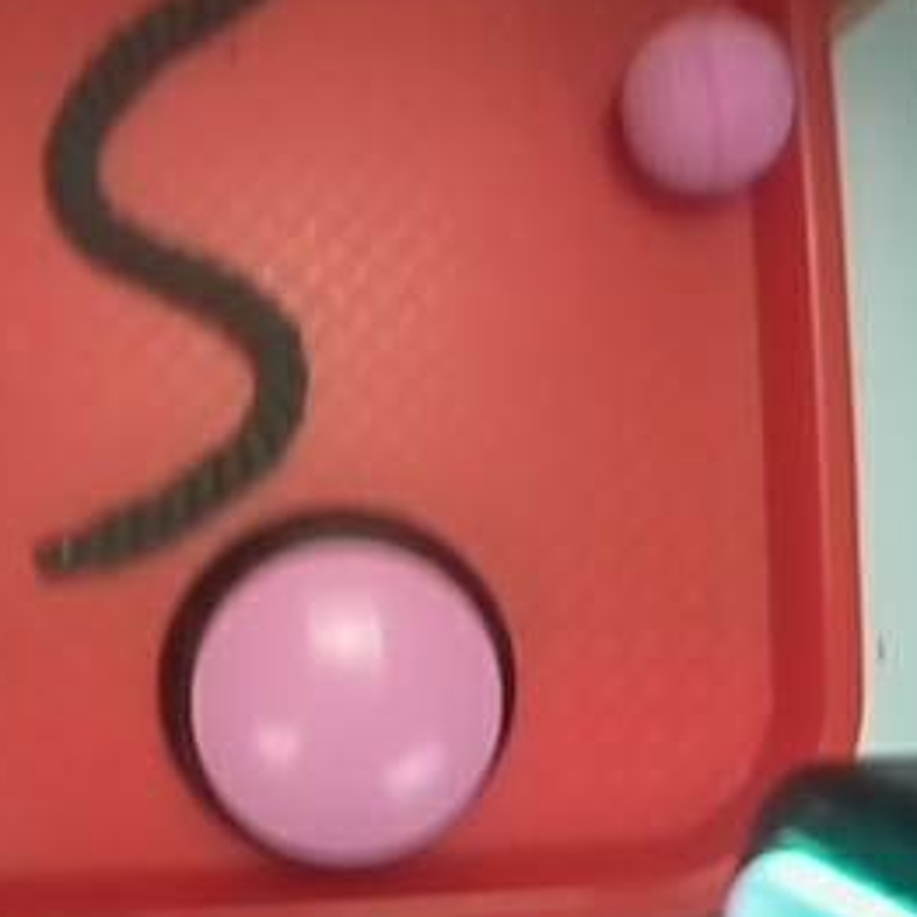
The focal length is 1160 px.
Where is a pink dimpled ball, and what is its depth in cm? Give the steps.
Location: (708, 96)
Edge pixels: (707, 12), (707, 194)
Size in the image = 194 − 12 = 182 px
Real size ≈ 4.2 cm
Distance from the camera = focal length × real size ÷ size in the image = 1160 × 4.2 ÷ 182 = 26.8 cm
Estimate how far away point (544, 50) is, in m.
0.293
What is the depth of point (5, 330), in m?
0.283
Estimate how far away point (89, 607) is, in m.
0.284
